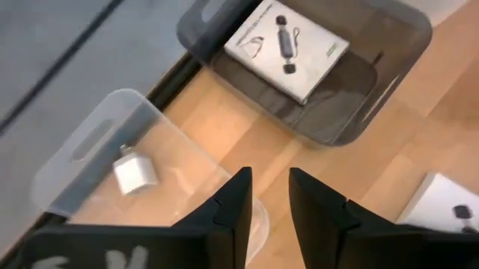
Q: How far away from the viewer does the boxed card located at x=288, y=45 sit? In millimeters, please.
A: ~275 mm
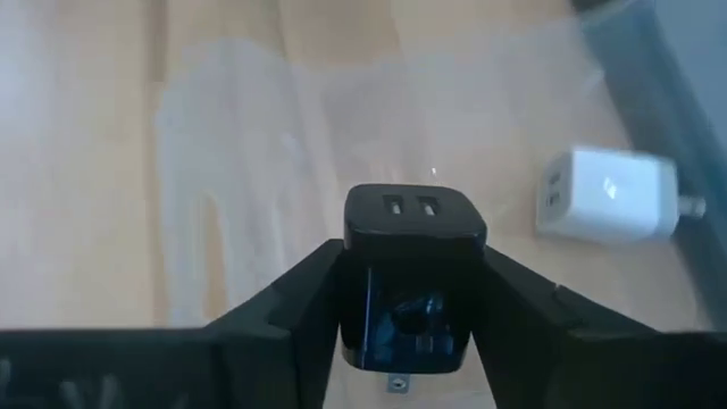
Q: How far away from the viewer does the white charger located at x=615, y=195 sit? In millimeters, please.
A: ~138 mm
